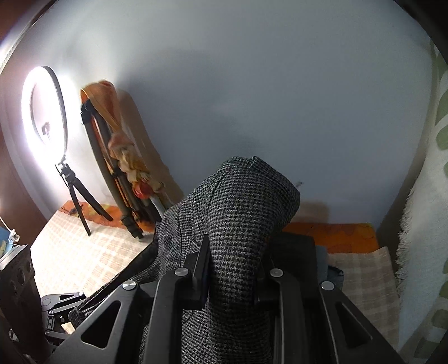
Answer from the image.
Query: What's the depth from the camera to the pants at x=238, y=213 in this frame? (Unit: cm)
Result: Maybe 9.0 centimetres.
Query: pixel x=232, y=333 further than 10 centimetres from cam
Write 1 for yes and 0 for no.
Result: 0
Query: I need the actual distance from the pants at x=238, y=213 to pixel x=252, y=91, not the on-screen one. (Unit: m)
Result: Just about 0.162 metres.
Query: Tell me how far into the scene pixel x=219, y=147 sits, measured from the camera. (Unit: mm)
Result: Its depth is about 243 millimetres.
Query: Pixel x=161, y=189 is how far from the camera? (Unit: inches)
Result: I'd say 10.5 inches.
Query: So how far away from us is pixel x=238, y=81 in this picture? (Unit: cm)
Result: Estimated at 17.6 centimetres.
